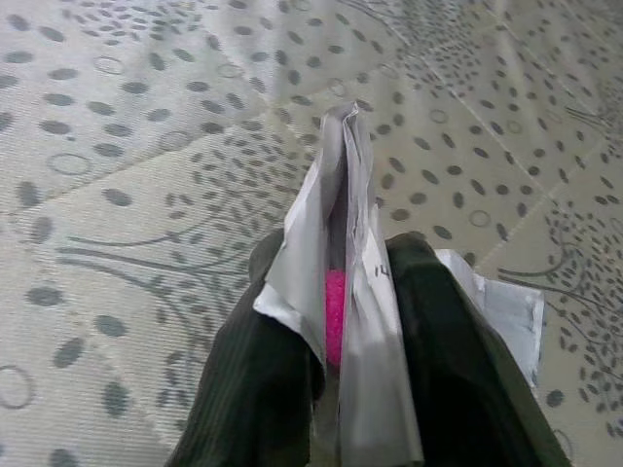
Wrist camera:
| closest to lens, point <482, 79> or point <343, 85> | Point <343, 85> |
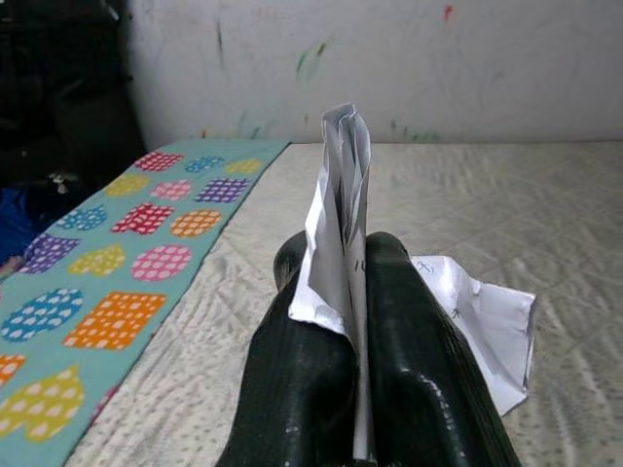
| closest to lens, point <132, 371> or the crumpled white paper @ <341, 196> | The crumpled white paper @ <341, 196> |
